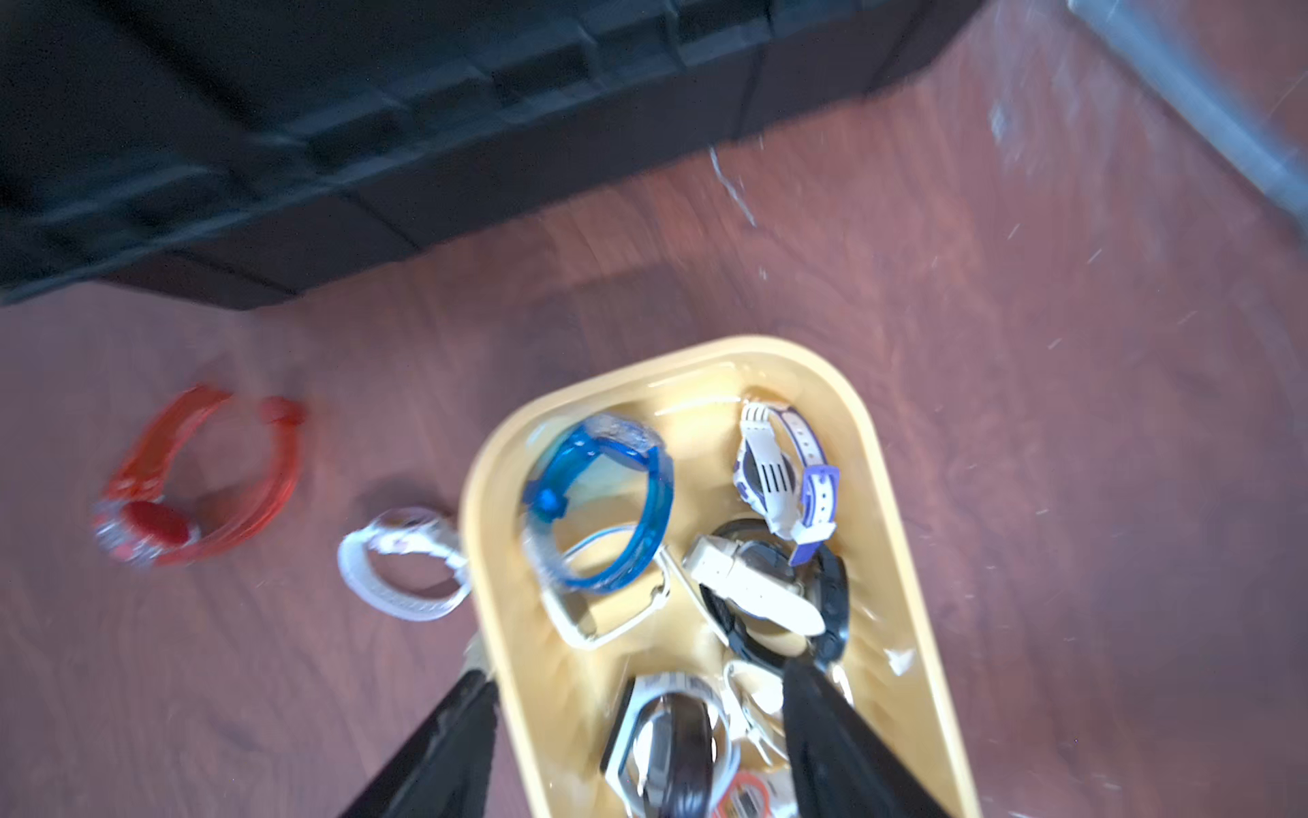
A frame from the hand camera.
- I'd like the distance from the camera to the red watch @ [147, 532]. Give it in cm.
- 22.7 cm
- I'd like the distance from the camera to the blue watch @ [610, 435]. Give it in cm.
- 22.0 cm
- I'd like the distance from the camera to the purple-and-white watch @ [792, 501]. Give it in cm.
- 21.0 cm
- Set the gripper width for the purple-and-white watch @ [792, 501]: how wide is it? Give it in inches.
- 1.7 in
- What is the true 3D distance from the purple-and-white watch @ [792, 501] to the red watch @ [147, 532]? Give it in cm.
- 31.7 cm
